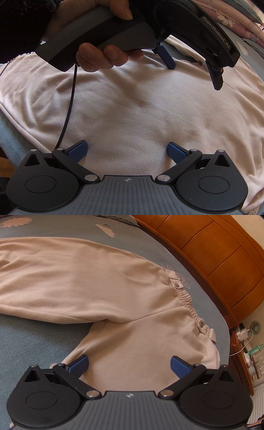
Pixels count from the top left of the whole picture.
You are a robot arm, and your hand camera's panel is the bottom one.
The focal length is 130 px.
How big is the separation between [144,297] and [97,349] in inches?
5.96

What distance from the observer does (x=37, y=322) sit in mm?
130

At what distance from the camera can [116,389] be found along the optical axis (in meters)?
0.136

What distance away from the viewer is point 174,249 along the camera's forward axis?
0.732 m

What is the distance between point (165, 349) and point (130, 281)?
15.8 cm

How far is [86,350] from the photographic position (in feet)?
0.461

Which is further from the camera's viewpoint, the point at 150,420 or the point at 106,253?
the point at 106,253

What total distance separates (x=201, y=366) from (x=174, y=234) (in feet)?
3.076

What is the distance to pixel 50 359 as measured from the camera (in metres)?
0.120

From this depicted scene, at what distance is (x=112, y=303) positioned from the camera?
20.2 cm

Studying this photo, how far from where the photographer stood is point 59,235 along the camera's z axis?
0.248 metres

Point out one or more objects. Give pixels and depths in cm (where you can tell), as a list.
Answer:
- wooden headboard (216,246): 56.8 cm
- bedside table (246,351)
- blue-grey bedspread (29,341): 11.4 cm

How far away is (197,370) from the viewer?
0.080 metres

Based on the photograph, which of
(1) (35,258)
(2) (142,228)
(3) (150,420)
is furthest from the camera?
(2) (142,228)

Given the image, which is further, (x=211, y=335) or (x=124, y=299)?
(x=211, y=335)

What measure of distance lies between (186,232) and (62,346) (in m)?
0.947

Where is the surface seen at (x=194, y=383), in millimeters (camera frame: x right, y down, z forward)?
(42, 40, 70)

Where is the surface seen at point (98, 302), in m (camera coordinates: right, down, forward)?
(-0.050, -0.030, 0.186)
